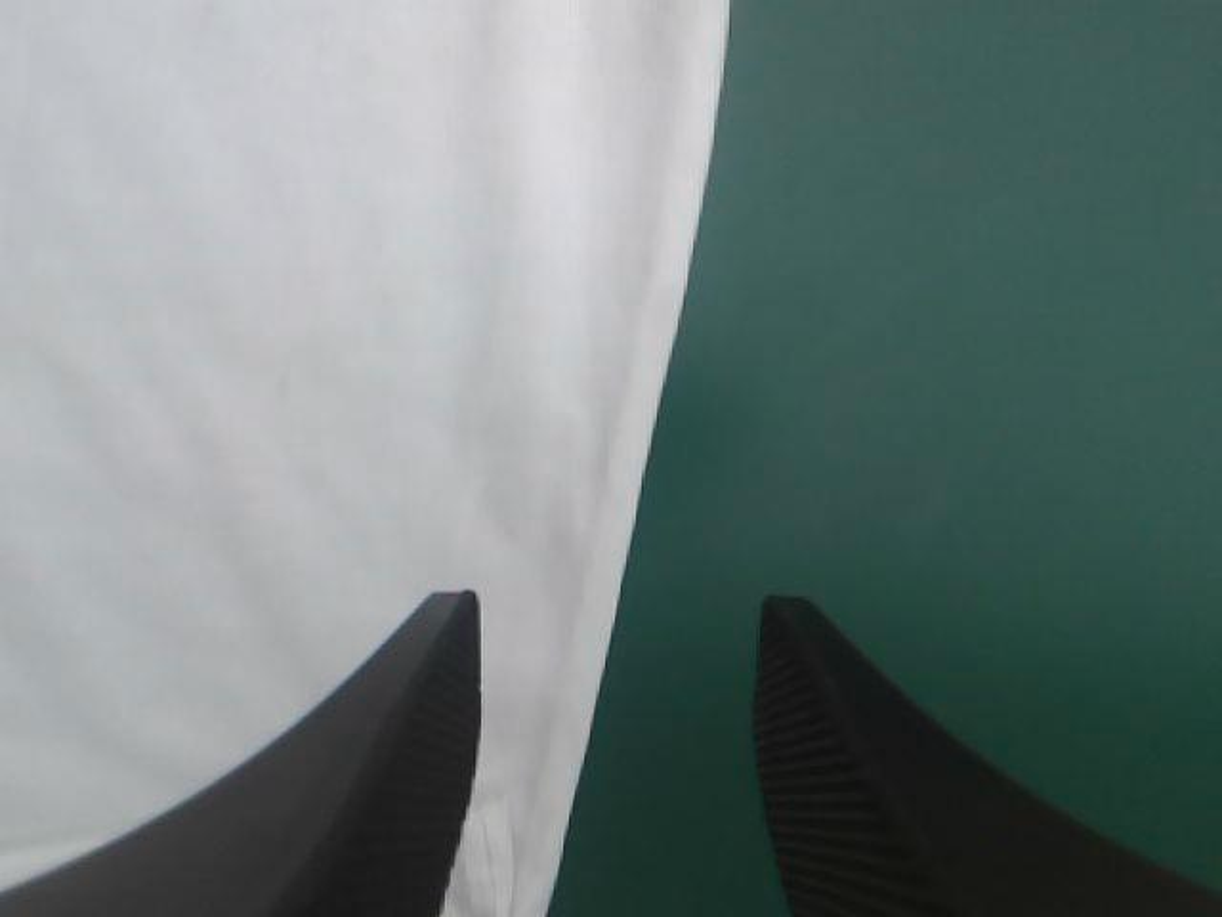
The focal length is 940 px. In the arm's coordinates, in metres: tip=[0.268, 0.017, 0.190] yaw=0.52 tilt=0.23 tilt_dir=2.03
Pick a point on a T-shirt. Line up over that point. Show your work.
T-shirt: at (325, 325)
Where the gripper would land: (607, 482)
Offset right in the image ≈ -0.068 m
Offset up in the image ≈ 0.038 m
Image right, in the arm's axes = (cos(yaw), sin(yaw)) = (cos(0.52), sin(0.52)) = (0.868, 0.497)
Image up, in the arm's axes = (-sin(yaw), cos(yaw)) = (-0.497, 0.868)
Move = offset right × image right + offset up × image up = -0.068 × (0.868, 0.497) + 0.038 × (-0.497, 0.868) = (-0.078, -0.001) m
New position = tip + move = (0.268, 0.017) + (-0.078, -0.001) = (0.190, 0.016) m
Distance to move = √((-0.078)² + (-0.001)²) = 0.078 m
Lined up before moving (within 0.02 m)? 0.078 ≥ 0.02, so no
